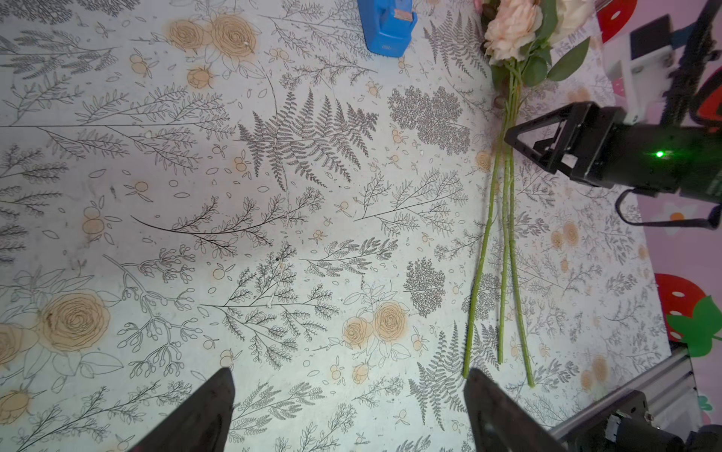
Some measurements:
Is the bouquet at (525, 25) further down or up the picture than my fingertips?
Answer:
Up.
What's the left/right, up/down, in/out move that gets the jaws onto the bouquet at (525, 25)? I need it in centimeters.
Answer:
21.2 cm right; 16.2 cm up; 32.1 cm forward.
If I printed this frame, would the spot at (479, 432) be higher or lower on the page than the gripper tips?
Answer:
Lower.
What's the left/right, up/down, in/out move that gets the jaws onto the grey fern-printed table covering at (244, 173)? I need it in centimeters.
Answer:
9.9 cm left; 3.0 cm up; 16.8 cm forward.
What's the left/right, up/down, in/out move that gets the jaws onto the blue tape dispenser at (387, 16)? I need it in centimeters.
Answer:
3.7 cm right; 16.1 cm up; 27.5 cm forward.
